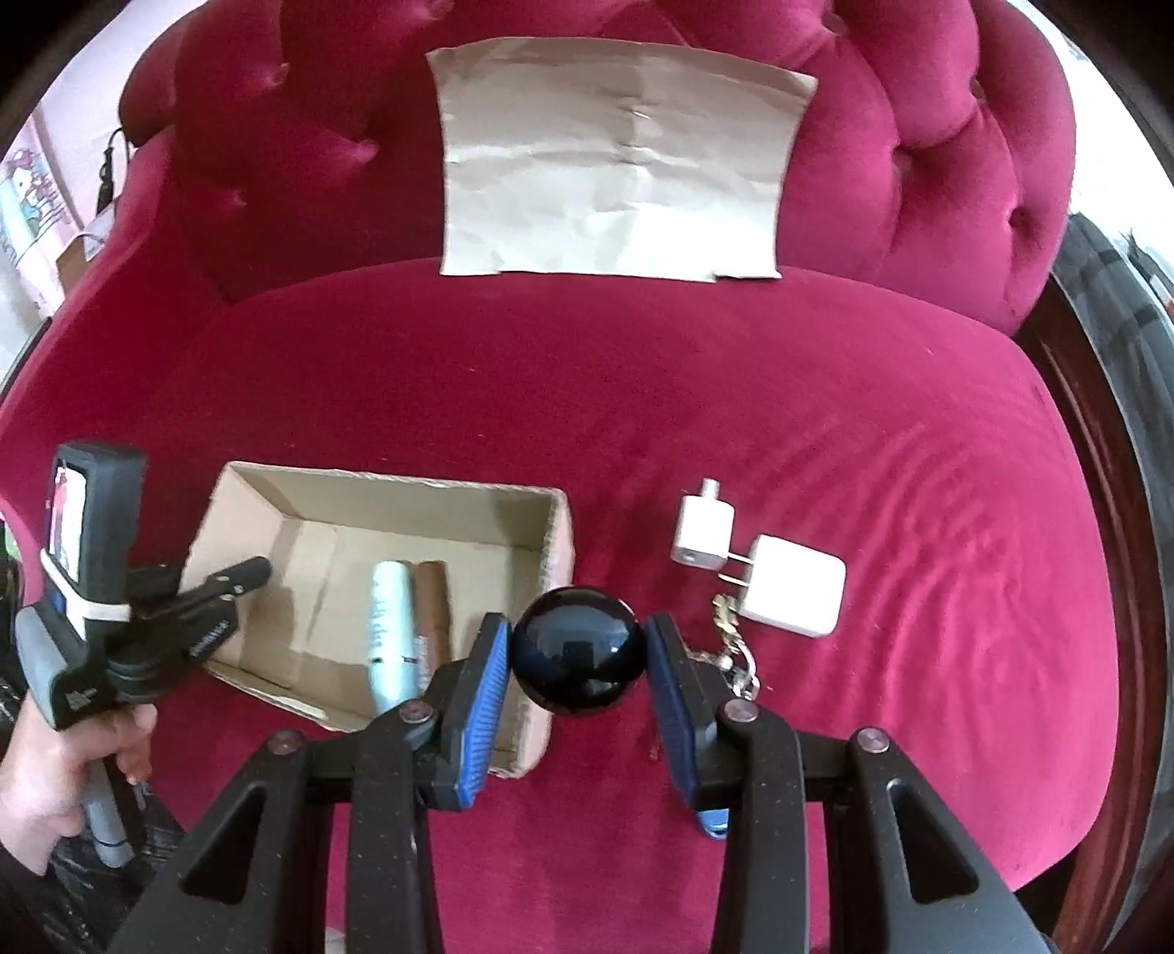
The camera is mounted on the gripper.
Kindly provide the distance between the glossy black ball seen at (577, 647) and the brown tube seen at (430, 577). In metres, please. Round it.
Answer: 0.15 m.
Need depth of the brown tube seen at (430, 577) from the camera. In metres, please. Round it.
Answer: 0.23 m.
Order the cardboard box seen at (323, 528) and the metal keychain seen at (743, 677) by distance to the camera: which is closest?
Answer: The metal keychain.
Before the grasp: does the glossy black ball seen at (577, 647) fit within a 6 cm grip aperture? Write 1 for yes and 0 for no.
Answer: 1
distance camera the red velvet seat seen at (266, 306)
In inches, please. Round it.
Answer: 15 in.
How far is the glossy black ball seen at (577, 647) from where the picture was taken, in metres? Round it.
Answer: 0.10 m.
